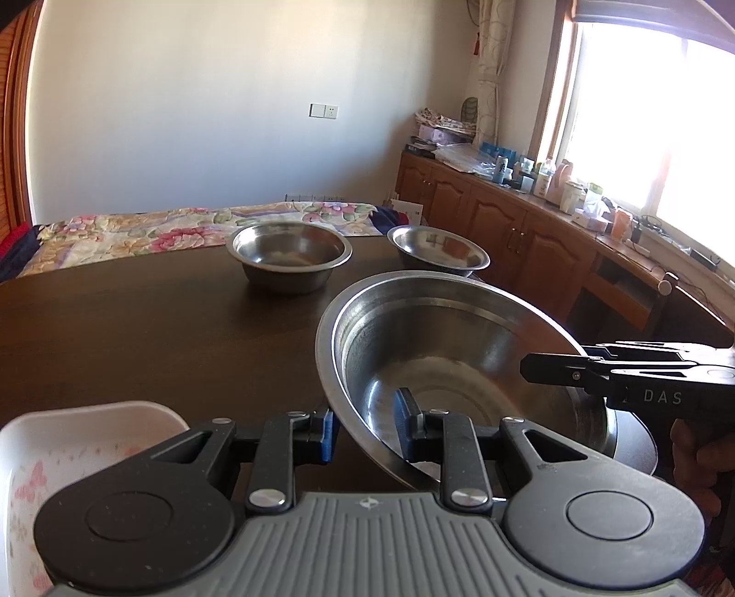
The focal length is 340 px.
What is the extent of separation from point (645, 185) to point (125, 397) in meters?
1.904

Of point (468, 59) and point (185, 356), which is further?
point (468, 59)

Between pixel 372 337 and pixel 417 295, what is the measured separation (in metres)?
0.044

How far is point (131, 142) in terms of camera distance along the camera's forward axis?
1389mm

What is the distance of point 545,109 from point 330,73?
125.5cm

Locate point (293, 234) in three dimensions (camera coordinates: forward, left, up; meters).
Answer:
(0.377, 0.089, 0.099)

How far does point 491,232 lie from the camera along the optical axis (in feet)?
4.995

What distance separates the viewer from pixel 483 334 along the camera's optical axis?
0.723 ft

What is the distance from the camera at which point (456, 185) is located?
5.566 feet

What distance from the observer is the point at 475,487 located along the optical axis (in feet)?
0.204

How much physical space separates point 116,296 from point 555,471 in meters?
0.378

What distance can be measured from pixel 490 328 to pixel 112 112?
2174 millimetres

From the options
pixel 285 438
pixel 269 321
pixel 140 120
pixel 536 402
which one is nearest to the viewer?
pixel 285 438

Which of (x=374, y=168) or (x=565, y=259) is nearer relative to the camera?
(x=565, y=259)

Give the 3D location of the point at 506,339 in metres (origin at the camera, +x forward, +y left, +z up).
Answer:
(0.210, -0.088, -0.011)

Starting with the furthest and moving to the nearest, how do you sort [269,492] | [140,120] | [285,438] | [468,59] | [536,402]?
[468,59] > [140,120] > [536,402] > [285,438] > [269,492]

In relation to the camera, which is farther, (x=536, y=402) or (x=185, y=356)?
(x=185, y=356)

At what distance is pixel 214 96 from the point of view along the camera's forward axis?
1.466 meters

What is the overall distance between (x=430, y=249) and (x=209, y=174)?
180.2 centimetres

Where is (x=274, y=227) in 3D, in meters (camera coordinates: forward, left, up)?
(0.370, 0.109, 0.107)

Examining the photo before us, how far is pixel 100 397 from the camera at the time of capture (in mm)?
186

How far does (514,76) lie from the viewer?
60.55 inches

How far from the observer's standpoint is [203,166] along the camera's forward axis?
1678mm
